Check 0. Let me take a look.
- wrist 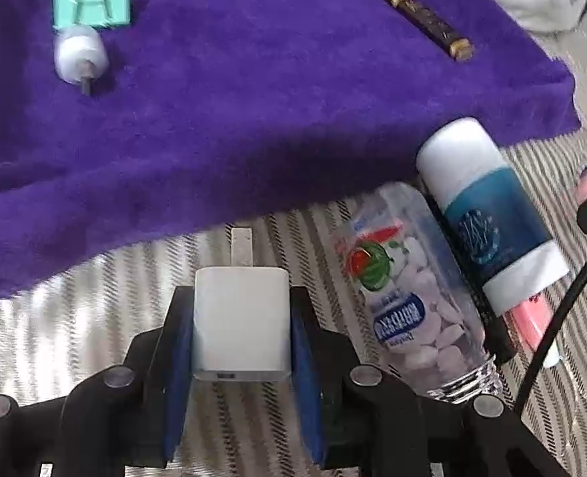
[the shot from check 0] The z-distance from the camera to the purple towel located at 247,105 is 18.0 cm.
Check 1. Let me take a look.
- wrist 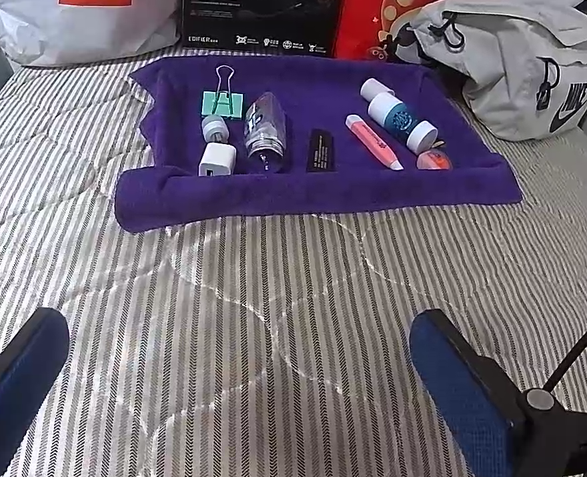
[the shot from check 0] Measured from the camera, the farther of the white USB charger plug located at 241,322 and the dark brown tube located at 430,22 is the dark brown tube.
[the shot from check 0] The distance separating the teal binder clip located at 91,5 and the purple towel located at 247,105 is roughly 10.6 cm.
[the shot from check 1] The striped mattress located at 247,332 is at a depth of 26.5 cm.
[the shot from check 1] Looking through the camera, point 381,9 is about 46.4 cm away.
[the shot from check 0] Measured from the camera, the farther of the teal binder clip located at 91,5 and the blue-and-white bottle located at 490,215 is the teal binder clip.
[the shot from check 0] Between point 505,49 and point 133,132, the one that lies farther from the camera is point 505,49.
